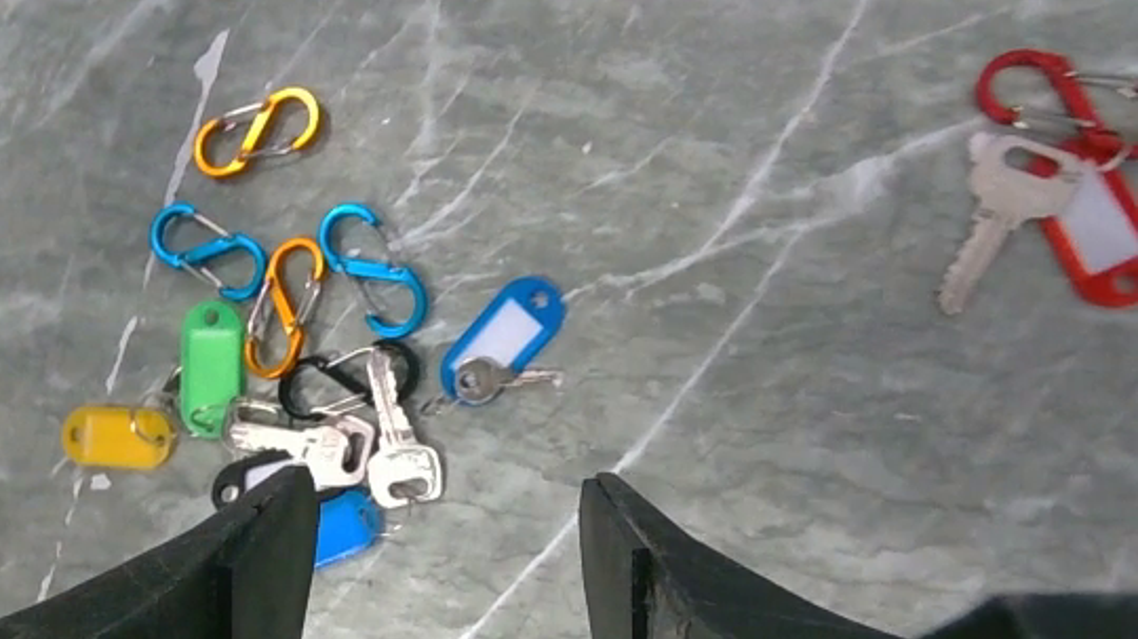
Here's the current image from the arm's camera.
**Pulling the green key located at column 213, row 327 to centre it in the picture: is the trailing edge its right or left side?**
Left

**Asked to hand over the left-hand one of the two as seen in the picture, which would you give, the orange S-clip located at column 264, row 110 or the blue tag located at column 527, row 315?**
The orange S-clip

**To shrink the gap between the blue tag located at column 527, row 315 and the yellow key located at column 100, row 433, which way in the picture should the blue tag located at column 527, row 315 be slid, right or left?**
Left

